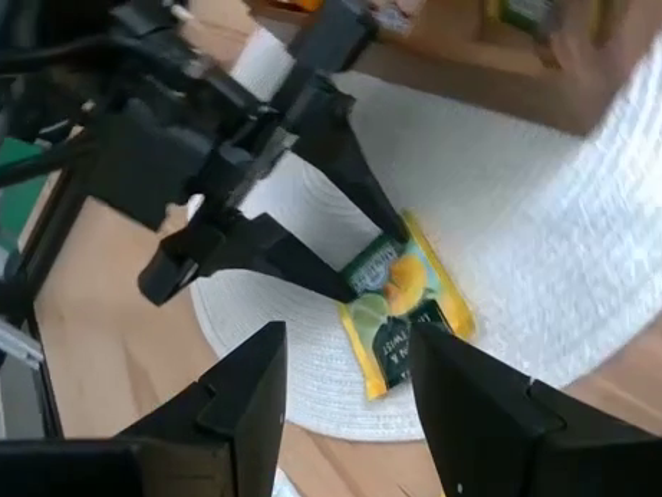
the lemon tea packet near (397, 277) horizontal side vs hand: Right.
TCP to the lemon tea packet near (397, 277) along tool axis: 12.2 centimeters.
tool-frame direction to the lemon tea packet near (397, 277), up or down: Down.
